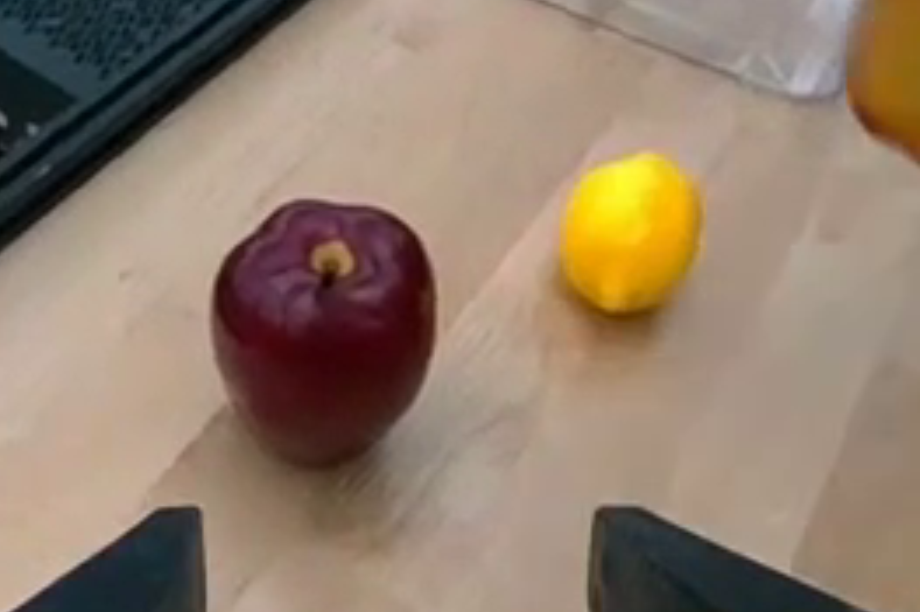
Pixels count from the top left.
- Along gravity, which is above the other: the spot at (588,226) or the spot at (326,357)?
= spot at (326,357)
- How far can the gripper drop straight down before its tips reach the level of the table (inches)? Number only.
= 8.6
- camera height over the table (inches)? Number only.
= 12.4
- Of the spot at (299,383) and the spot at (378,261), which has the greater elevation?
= spot at (378,261)
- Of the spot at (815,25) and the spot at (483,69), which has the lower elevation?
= spot at (483,69)
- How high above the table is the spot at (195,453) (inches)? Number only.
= 0.0
